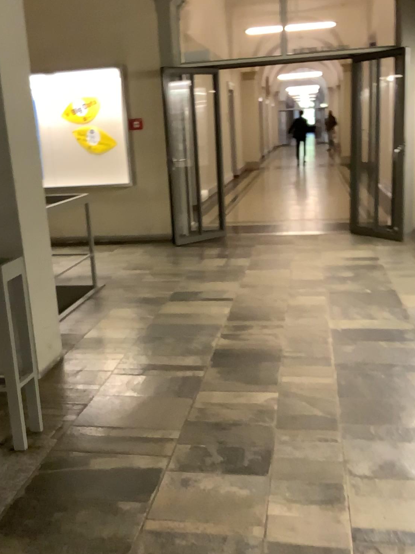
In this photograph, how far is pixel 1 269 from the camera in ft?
8.86

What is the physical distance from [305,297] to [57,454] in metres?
2.72

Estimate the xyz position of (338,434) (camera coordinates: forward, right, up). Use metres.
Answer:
(2.83, 0.61, -0.73)

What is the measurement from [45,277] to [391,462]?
2.31 metres

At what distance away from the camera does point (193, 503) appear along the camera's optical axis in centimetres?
236

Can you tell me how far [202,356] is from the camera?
3.87 m

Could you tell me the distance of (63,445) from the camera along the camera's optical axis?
2851 millimetres

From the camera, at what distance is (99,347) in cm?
415

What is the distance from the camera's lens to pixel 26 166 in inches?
142

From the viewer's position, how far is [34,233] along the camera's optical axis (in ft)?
12.2

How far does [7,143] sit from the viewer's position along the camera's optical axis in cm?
333

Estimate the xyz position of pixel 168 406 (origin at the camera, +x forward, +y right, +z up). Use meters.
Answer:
(3.20, -0.21, -0.68)

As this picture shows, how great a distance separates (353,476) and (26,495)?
1342 millimetres

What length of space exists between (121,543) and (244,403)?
1.18 m

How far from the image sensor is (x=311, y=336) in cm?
411

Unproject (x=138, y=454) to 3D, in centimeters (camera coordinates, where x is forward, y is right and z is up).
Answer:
(275, -32, -80)
